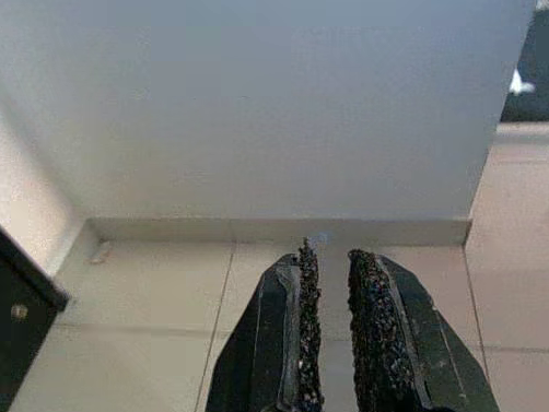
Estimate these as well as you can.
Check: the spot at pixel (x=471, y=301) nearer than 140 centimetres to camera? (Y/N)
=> Y
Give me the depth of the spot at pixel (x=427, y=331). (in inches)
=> Approx. 3.0 inches
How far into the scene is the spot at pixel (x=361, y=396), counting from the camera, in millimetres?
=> Approx. 83 millimetres
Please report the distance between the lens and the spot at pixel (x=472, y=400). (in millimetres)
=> Approx. 64 millimetres
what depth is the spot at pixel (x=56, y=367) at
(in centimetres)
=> Approx. 92.8 centimetres
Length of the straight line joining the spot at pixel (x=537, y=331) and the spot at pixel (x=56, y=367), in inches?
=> Approx. 38.2 inches
